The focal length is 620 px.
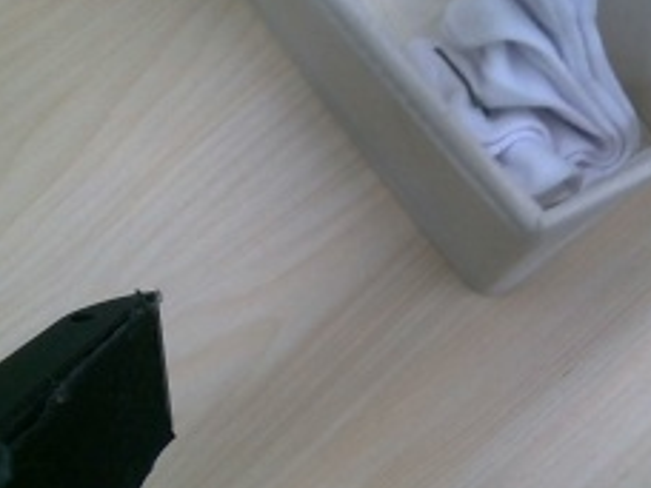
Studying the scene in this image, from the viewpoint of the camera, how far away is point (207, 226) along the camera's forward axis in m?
0.271

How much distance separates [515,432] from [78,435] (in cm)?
20.4

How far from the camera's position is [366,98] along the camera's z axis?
200 millimetres

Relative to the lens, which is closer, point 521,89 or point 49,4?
point 521,89

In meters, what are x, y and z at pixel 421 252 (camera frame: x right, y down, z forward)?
(0.041, 0.004, 0.259)

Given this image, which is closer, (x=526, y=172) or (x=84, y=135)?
(x=526, y=172)

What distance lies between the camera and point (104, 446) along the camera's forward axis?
77 millimetres

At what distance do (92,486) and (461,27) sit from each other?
19.6cm

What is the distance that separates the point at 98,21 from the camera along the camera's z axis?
0.296m

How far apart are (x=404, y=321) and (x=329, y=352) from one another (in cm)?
3.3

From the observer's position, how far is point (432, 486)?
0.786ft

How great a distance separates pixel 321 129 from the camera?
0.274m

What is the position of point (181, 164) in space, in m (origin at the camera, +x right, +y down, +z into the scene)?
(-0.060, -0.034, 0.278)

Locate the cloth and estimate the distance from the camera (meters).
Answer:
(543, 98), 0.201 meters

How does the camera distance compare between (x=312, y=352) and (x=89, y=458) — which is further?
(x=312, y=352)

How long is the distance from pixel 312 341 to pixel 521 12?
14.6 cm

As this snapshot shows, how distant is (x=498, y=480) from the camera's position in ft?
0.776

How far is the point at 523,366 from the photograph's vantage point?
0.244 m
